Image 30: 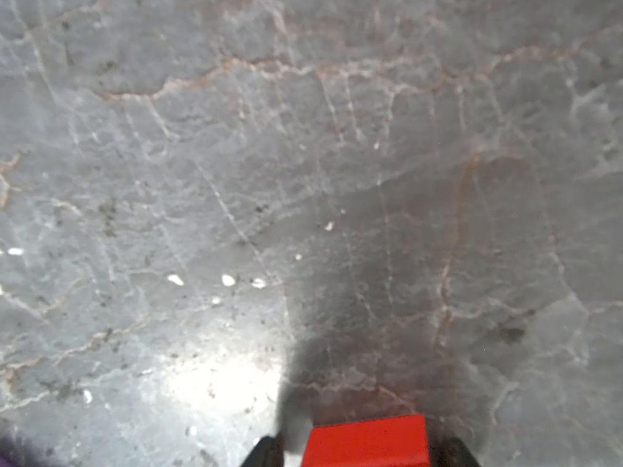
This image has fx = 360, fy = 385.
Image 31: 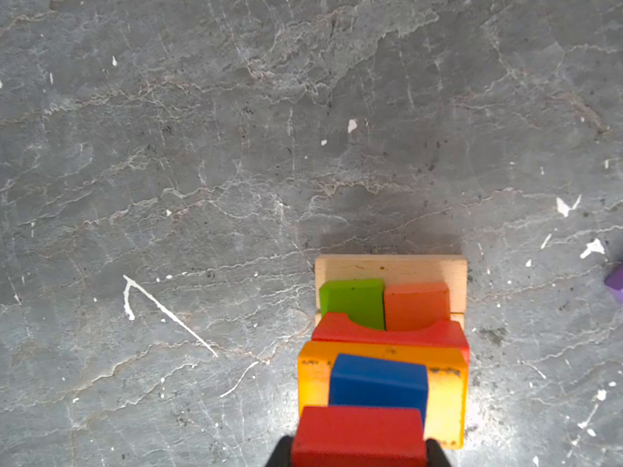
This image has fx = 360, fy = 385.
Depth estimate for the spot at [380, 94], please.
179 mm

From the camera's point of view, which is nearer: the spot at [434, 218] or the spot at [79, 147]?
the spot at [434, 218]

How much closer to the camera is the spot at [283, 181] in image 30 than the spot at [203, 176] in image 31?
124 mm

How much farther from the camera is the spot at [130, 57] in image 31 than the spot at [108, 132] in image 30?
122 mm

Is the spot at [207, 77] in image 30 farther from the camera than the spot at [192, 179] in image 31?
no

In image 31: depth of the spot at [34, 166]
234 mm

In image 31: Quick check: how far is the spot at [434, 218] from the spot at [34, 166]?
229 mm

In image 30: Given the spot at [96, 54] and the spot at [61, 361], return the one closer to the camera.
the spot at [96, 54]

